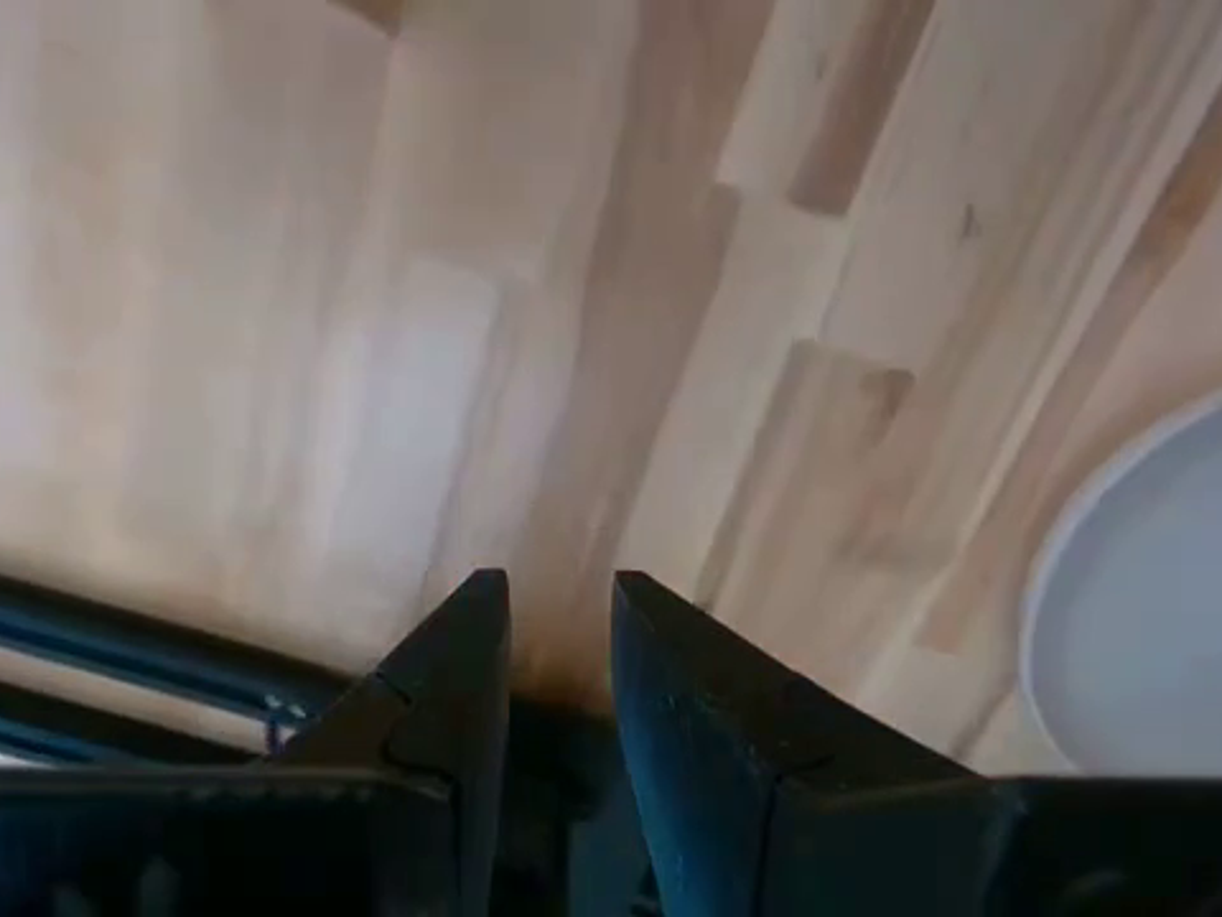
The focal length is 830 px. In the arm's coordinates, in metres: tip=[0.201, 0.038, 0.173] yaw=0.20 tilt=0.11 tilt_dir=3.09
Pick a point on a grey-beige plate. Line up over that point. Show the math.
Grey-beige plate: pixel (1202, 612)
Going straight down, the gripper lands at: (584, 350)
Offset right in the image: about 0.232 m
Offset up in the image: about -0.098 m
Image right, in the arm's axes = (cos(yaw), sin(yaw)) = (cos(0.20), sin(0.20)) = (0.980, 0.199)
Image up, in the arm's axes = (-sin(yaw), cos(yaw)) = (-0.199, 0.980)
Move = offset right * image right + offset up * image up = 0.232 * (0.980, 0.199) + (-0.098) * (-0.199, 0.980) = (0.247, -0.050) m
Goal = tip + move = (0.201, 0.038) + (0.247, -0.050) = (0.448, -0.012) m
Distance to move = sqrt(0.247^2 + (-0.050)^2) = 0.252 m
Lined up before moving (within 0.02 m)? 0.252 >= 0.02, so no
